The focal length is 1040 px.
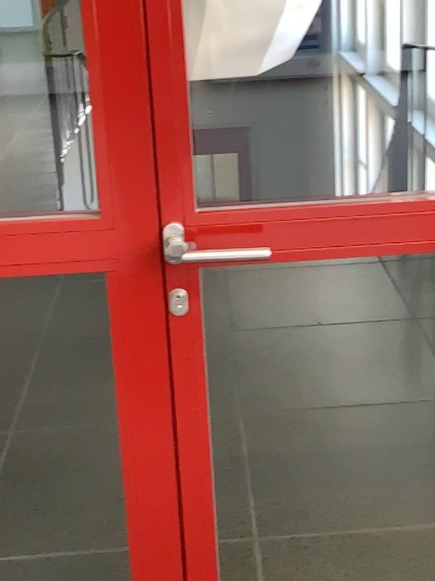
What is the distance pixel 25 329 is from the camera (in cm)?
412

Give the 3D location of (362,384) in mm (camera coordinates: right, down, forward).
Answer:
(488, 313, 3528)

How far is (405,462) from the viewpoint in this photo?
305 centimetres

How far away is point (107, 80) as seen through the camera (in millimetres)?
1575

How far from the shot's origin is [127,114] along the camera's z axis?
159cm

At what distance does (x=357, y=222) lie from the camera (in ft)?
5.55

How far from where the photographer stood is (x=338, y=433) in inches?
127

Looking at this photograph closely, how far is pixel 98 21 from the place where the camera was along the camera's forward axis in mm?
1545

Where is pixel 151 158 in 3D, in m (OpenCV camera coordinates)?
(-0.10, -0.20, 1.61)

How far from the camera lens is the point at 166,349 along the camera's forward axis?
1748 mm

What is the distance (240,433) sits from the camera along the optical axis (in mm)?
3264
